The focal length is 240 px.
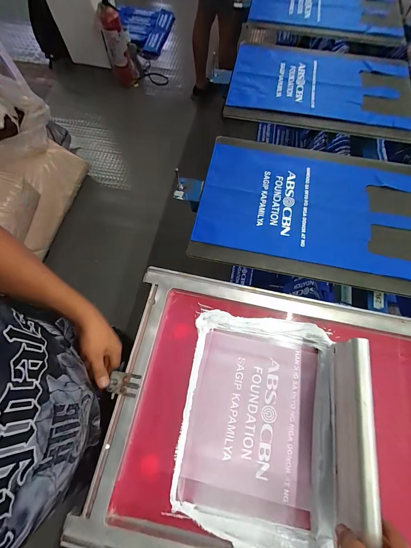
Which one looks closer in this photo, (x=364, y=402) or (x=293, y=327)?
(x=364, y=402)

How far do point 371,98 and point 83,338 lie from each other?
1.09 metres

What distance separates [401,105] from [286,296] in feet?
2.49

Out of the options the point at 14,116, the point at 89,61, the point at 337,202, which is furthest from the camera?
the point at 89,61

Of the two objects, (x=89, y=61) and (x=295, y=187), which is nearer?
(x=295, y=187)

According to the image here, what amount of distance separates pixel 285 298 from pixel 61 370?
0.41 metres

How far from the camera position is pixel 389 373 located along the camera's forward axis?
503 mm

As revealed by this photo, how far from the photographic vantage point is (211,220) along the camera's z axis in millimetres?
623

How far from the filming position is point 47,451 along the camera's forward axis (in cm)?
26.1

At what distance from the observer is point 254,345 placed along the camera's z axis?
50.3 centimetres

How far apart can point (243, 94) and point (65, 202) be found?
4.191 ft

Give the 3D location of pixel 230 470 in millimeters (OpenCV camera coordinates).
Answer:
(45, 349, 427)

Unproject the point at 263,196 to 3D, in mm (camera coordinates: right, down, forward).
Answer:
(156, -205, 650)

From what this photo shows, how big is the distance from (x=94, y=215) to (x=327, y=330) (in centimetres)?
158.2

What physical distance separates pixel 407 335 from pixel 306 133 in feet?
3.87

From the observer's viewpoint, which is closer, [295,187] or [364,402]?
[364,402]

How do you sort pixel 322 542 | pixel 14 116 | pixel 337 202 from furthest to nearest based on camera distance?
pixel 14 116, pixel 337 202, pixel 322 542

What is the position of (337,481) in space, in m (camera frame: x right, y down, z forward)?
(0.209, 0.327, 0.374)

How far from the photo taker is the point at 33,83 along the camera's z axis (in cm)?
198.1

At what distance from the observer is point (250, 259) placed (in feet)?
1.92

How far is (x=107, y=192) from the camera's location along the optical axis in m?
1.65

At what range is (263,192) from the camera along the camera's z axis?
2.147ft

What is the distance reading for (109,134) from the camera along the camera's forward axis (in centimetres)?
186.5
